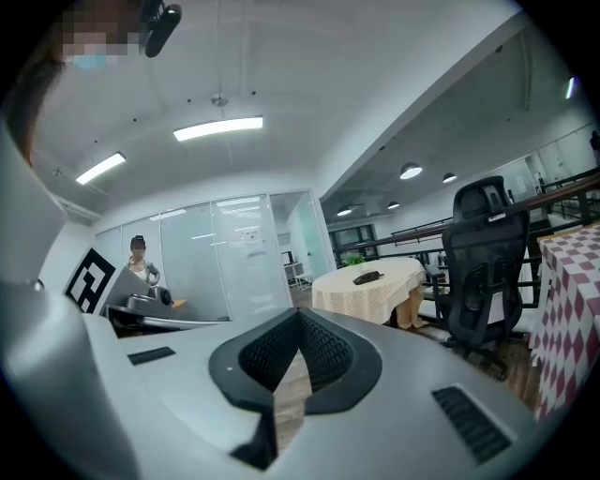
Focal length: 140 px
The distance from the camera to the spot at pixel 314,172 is 3.0 meters.
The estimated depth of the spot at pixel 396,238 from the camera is 1.5 meters.
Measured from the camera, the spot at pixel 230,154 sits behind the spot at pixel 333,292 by 1.2 meters.
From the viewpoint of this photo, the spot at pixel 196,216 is 2.2 meters away.
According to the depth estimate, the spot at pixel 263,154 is 2.7 meters from the camera.
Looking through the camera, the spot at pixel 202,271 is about 2.1 meters away.
